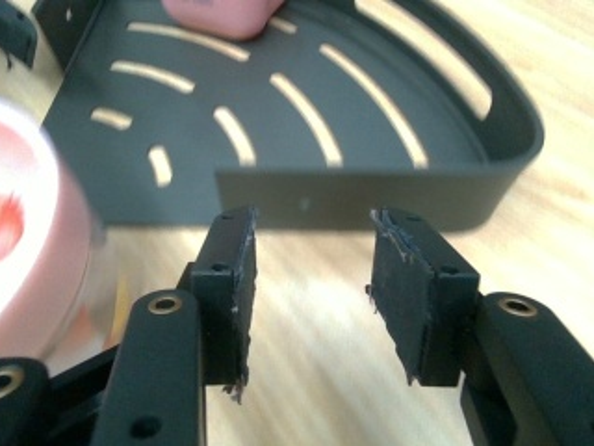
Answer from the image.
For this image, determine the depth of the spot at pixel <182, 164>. 18.7 centimeters
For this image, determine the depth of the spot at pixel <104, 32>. 24.2 centimeters
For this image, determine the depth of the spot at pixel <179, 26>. 24.9 centimeters
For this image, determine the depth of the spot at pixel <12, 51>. 17.5 centimeters
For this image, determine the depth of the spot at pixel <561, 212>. 18.2 centimeters
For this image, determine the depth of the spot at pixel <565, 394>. 5.2 centimeters
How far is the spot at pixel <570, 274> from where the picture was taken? 16.6 centimeters
